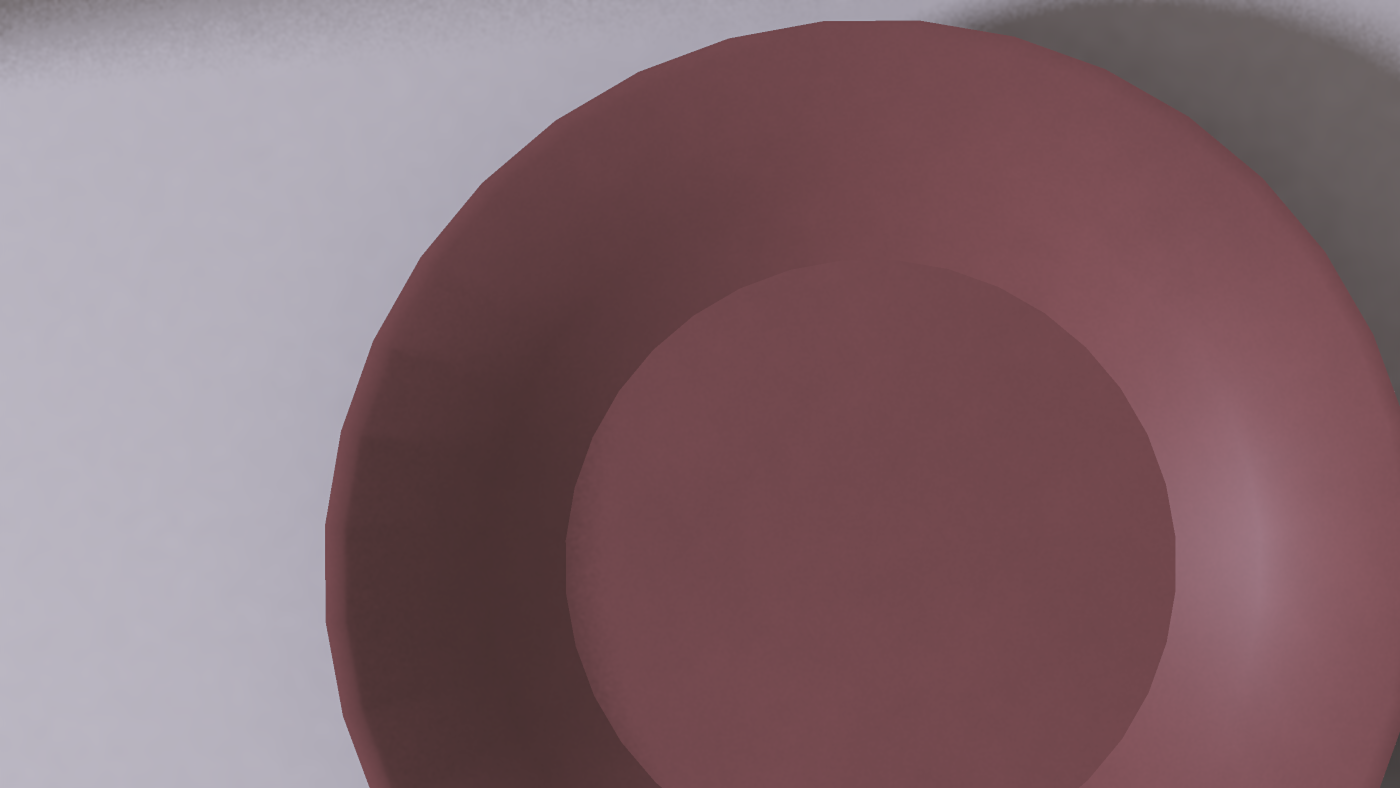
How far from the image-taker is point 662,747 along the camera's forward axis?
0.895 m

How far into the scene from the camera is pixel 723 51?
874 mm

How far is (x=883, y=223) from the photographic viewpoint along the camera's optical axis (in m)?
0.891

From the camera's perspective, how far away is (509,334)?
88.4cm

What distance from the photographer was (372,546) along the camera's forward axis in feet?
2.881

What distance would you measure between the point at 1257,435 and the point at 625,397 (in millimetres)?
107

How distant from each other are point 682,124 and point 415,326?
2.19 inches

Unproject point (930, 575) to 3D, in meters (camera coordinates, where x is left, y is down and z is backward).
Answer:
(-0.039, 0.031, -0.895)

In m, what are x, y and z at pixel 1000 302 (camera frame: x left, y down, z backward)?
(-0.051, -0.015, -0.894)

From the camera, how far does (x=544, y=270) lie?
88.3 centimetres

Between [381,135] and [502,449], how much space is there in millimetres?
58

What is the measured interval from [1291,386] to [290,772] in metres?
0.182

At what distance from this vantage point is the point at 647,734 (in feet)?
2.936

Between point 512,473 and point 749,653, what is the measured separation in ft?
0.166

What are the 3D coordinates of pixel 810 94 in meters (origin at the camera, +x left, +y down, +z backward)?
(-0.018, -0.050, -0.879)

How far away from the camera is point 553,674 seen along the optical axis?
893 mm

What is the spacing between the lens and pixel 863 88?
2.883ft

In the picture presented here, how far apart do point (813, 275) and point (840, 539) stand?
0.147 feet
